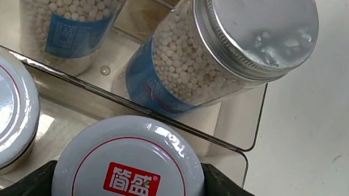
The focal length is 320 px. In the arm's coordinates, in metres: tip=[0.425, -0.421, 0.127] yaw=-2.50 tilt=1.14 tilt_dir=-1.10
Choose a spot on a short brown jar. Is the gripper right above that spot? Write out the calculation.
Short brown jar: pixel (128, 194)
Spot straight below the gripper: (130, 170)
Error right in the picture ≈ -0.009 m
Error up in the picture ≈ -0.012 m
Picture right, in the arm's axes = (cos(yaw), sin(yaw)) = (cos(-2.50), sin(-2.50)) = (-0.801, -0.598)
Picture up, in the arm's axes = (-sin(yaw), cos(yaw)) = (0.598, -0.801)
Move = error right · picture right + error up · picture up = -0.009 · (-0.801, -0.598) + (-0.012) · (0.598, -0.801) = (0.000, 0.015) m
Target = tip + move = (0.425, -0.421) + (0.000, 0.015) = (0.425, -0.406) m
Length of the move = √(0.000² + 0.015²) = 0.015 m
Lined up (within 0.02 m)? 0.015 < 0.02, so yes
